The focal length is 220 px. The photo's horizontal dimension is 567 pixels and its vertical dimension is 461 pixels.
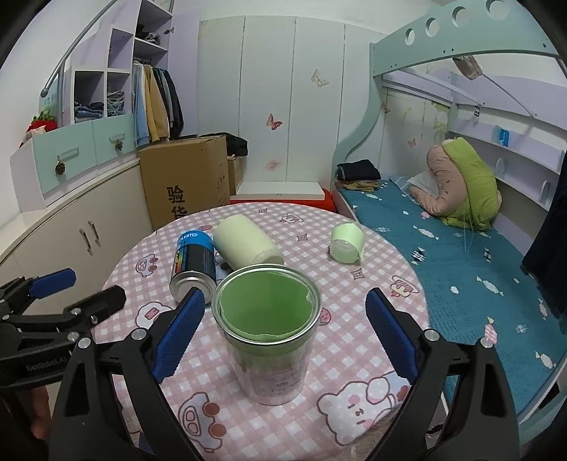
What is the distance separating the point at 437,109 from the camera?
139.9 cm

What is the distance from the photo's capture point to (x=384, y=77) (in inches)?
50.43

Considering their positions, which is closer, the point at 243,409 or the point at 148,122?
the point at 243,409

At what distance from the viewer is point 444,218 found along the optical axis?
1145 mm

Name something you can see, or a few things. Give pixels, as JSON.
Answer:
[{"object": "cup", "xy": [267, 329]}, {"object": "pink checked table", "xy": [371, 283]}]

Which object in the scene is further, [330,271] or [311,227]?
[311,227]

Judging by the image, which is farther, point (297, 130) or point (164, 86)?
point (297, 130)

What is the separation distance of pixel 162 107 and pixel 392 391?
160.7cm

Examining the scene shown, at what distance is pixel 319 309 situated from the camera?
12.3 cm

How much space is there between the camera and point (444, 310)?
56.6cm

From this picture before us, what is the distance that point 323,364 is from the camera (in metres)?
0.208

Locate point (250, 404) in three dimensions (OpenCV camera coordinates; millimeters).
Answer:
(-33, 172, 165)

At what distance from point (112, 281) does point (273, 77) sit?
166.3cm

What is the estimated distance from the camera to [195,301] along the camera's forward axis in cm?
10.2

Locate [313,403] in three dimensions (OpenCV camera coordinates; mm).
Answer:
(30, 172, 167)

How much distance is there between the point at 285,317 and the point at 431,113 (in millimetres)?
2155

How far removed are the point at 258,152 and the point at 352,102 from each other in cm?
86.2

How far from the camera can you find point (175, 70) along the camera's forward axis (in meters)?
1.194
